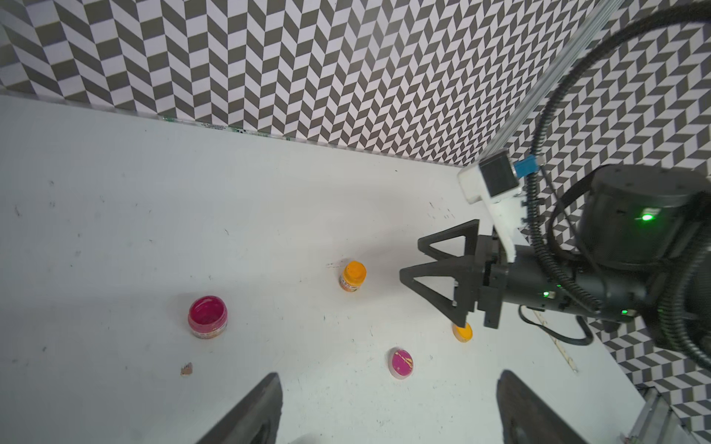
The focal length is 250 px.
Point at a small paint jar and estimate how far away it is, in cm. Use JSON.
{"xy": [351, 278], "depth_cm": 36.0}
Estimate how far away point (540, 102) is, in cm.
71.0
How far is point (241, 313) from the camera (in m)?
0.298
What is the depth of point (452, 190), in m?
0.750
